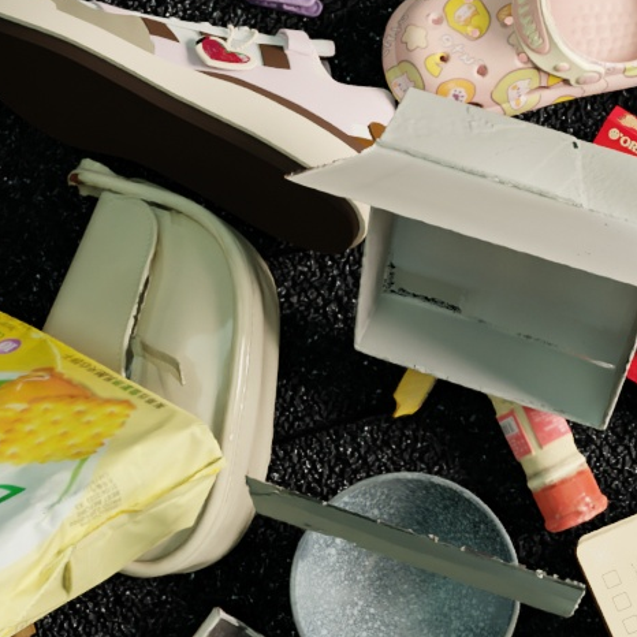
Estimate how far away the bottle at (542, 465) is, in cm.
78.2
